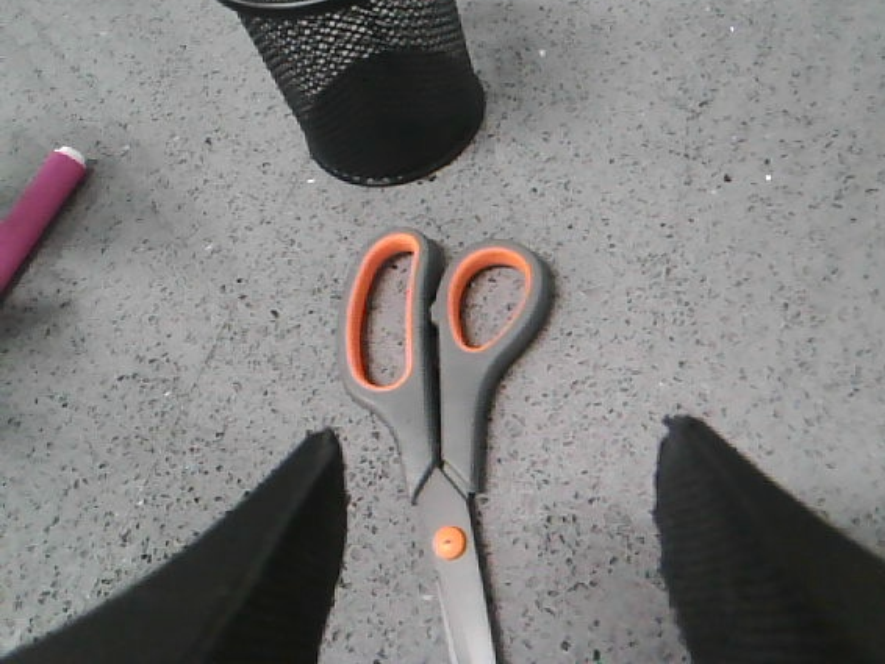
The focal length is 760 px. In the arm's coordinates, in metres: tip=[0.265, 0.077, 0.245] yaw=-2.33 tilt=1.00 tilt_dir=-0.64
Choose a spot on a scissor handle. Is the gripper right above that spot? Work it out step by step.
Scissor handle: at (404, 402)
Spot straight below the gripper: (600, 639)
Gap right in the picture ~ -0.056 m
Gap up in the picture ~ 0.074 m
Picture right, in the arm's axes = (cos(yaw), sin(yaw)) = (cos(-2.33), sin(-2.33)) = (-0.688, -0.725)
Picture up, in the arm's axes = (-sin(yaw), cos(yaw)) = (0.725, -0.688)
Move = gap right * picture right + gap up * picture up = -0.056 * (-0.688, -0.725) + 0.074 * (0.725, -0.688) = (0.092, -0.010) m
Goal = tip + move = (0.265, 0.077) + (0.092, -0.010) = (0.357, 0.067) m
Distance to move = sqrt(0.092**2 + (-0.010)**2) = 0.093 m
Lined up (within 0.02 m)? 0.093 >= 0.02, so no
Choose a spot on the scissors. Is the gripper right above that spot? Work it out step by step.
Scissors: at (435, 406)
Spot straight below the gripper: (600, 639)
Gap right in the picture ~ -0.047 m
Gap up in the picture ~ 0.073 m
Picture right, in the arm's axes = (cos(yaw), sin(yaw)) = (cos(-2.33), sin(-2.33)) = (-0.688, -0.725)
Picture up, in the arm's axes = (-sin(yaw), cos(yaw)) = (0.725, -0.688)
Move = gap right * picture right + gap up * picture up = -0.047 * (-0.688, -0.725) + 0.073 * (0.725, -0.688) = (0.085, -0.016) m
Goal = tip + move = (0.265, 0.077) + (0.085, -0.016) = (0.350, 0.061) m
Distance to move = sqrt(0.085**2 + (-0.016)**2) = 0.086 m
Lined up (within 0.02 m)? 0.086 >= 0.02, so no
